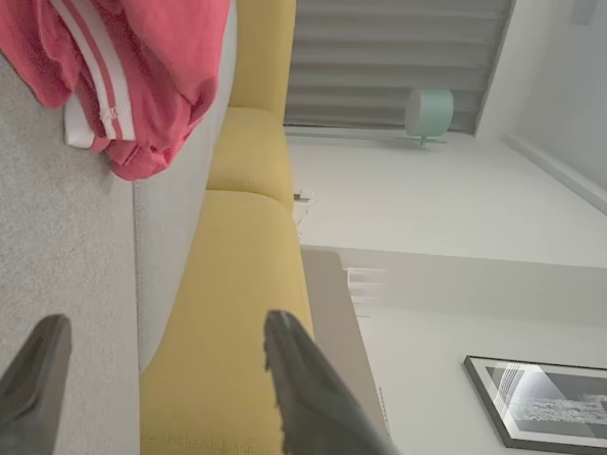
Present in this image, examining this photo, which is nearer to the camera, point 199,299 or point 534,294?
point 199,299

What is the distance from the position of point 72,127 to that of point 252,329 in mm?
855

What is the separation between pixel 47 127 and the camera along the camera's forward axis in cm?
21.0

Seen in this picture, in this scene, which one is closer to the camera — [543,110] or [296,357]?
[296,357]

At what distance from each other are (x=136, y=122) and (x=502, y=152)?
382.6 cm

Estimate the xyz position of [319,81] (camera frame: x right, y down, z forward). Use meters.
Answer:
(0.090, -1.027, 3.817)

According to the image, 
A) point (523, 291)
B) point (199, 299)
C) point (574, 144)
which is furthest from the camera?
point (574, 144)

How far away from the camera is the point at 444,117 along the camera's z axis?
3409 mm

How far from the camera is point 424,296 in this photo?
2.30m

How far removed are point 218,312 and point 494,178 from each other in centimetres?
252.4

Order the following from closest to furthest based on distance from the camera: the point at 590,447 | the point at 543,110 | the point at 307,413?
the point at 307,413
the point at 590,447
the point at 543,110

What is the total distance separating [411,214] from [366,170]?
0.61 metres

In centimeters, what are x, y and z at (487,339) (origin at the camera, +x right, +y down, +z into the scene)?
(71.9, 45.8, 222.3)

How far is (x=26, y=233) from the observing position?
19.2 cm

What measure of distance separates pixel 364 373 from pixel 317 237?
2.802ft

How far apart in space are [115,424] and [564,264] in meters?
2.26

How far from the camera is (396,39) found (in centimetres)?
378.2

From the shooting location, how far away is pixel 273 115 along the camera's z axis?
2.83 metres

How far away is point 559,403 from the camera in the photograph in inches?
74.14

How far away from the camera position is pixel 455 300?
7.624ft

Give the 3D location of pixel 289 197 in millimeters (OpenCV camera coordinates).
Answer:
(-58, -110, 1926)

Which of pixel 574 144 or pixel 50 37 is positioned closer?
pixel 50 37

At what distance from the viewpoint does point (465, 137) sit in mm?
4075
